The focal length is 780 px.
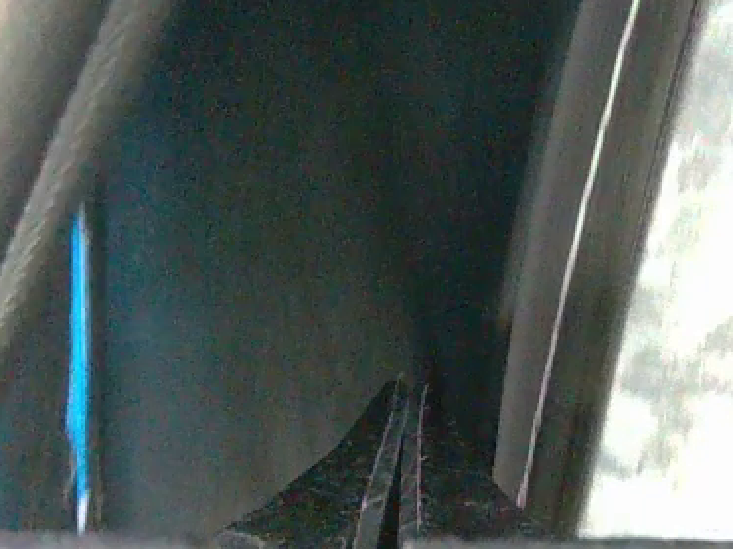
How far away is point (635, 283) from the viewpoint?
0.15m

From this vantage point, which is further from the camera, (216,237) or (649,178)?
(216,237)

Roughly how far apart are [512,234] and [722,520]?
71 mm

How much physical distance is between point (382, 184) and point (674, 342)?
6.8 centimetres

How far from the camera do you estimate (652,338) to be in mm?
148

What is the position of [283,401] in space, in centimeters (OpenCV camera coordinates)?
(-2.0, 3.2, 19.5)

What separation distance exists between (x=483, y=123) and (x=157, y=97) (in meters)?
0.08

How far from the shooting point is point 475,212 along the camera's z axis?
0.16 metres

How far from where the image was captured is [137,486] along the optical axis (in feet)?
0.70

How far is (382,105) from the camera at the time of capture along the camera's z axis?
16.3 centimetres

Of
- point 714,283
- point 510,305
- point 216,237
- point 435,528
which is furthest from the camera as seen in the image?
point 216,237

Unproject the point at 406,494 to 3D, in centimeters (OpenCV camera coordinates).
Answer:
(0.5, 2.6, 9.1)

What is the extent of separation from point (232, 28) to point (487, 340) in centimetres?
8.7

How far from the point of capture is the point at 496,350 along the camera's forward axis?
0.17 meters

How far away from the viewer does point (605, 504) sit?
0.554 ft

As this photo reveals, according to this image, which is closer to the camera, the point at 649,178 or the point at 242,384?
the point at 649,178

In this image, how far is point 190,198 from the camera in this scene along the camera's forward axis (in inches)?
7.48

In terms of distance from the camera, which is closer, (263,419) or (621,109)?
(621,109)

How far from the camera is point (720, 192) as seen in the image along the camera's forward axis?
0.13m

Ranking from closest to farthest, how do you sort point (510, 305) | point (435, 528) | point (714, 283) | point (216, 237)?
point (435, 528) < point (714, 283) < point (510, 305) < point (216, 237)

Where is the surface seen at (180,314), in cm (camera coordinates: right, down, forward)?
(-4.6, 1.0, 20.0)

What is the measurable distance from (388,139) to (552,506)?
0.297ft

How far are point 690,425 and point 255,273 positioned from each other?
104mm
